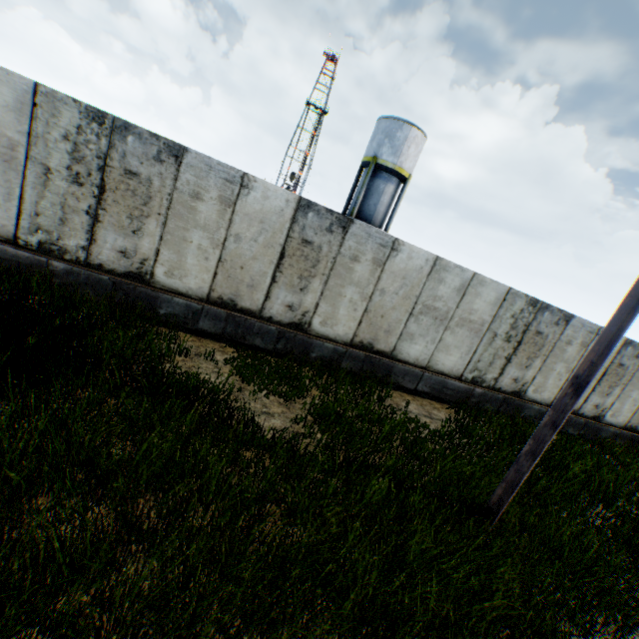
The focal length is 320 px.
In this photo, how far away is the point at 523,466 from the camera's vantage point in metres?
4.56

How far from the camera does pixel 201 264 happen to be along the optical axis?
7004 millimetres

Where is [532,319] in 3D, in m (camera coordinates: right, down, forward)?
(6.10, 0.01, 9.14)

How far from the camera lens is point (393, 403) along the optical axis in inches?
322

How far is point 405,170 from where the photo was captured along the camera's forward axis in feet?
79.3

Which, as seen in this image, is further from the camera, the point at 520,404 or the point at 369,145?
the point at 369,145

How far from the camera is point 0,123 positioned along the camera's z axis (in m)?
5.62

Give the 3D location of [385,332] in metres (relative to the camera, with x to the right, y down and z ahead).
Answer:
(1.75, 0.35, 8.41)

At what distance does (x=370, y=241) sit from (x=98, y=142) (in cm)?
575

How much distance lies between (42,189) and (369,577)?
8165mm

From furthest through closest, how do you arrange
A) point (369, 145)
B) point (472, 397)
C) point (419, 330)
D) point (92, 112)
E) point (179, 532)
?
point (369, 145)
point (472, 397)
point (419, 330)
point (92, 112)
point (179, 532)

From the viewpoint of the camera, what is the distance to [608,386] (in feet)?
34.8

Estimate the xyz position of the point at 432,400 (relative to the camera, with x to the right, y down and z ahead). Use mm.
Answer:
(3347, 2404, 9438)

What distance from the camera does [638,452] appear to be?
35.2ft

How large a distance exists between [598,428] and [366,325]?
383 inches

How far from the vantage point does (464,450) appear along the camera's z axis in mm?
6926

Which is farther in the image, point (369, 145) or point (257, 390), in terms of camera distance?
point (369, 145)

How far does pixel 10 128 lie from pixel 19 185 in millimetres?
941

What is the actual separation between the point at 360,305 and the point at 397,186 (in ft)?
67.2

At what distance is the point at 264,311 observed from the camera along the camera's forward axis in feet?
25.0

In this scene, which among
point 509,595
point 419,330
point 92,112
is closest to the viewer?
point 509,595

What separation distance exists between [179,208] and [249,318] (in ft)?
9.02

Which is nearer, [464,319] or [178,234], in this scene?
[178,234]
